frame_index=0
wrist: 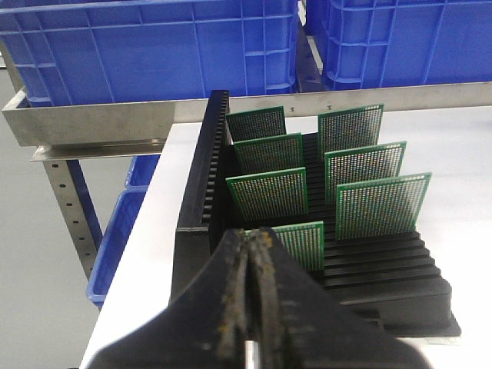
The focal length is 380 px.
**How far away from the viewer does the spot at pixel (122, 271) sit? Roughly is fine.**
329 millimetres

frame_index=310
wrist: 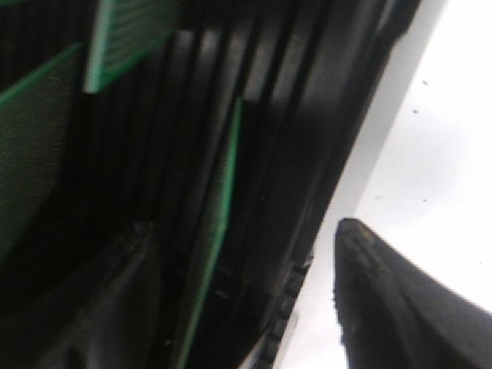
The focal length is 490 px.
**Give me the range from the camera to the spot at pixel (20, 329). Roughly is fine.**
72 millimetres

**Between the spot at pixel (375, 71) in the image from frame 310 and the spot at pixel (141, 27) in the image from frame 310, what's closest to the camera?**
the spot at pixel (141, 27) in the image from frame 310

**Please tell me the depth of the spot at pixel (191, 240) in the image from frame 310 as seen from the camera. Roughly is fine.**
176 millimetres

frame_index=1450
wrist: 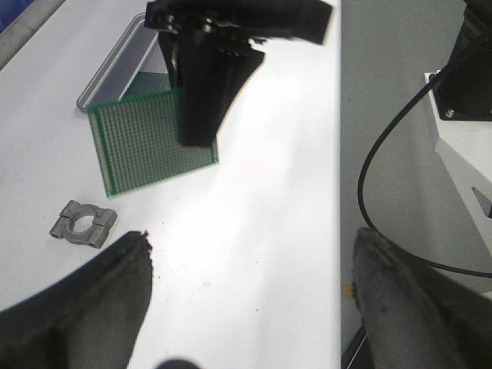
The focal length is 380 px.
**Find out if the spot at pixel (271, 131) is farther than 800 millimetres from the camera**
no

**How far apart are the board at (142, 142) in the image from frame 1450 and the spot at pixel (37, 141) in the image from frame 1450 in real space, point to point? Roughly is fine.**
285 millimetres

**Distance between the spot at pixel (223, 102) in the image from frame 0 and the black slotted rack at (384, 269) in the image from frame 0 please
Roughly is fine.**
234 millimetres

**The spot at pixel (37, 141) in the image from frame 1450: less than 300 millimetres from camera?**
no

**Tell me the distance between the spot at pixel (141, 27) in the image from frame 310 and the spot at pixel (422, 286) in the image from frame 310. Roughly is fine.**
84 millimetres

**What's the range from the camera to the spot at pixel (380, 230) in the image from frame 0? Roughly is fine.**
298 millimetres

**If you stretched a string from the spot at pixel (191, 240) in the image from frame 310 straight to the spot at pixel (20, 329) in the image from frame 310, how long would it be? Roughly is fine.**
105 millimetres

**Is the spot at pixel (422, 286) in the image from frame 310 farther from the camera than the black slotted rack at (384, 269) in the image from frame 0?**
no

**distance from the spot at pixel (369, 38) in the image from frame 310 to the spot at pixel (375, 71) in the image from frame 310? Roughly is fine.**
12 millimetres

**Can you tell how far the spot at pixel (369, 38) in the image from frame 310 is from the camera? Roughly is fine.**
133 millimetres

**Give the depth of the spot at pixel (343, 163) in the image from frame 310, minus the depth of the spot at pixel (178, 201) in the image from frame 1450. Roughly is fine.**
-225 millimetres

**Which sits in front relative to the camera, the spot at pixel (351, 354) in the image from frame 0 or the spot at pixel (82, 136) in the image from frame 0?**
the spot at pixel (351, 354) in the image from frame 0

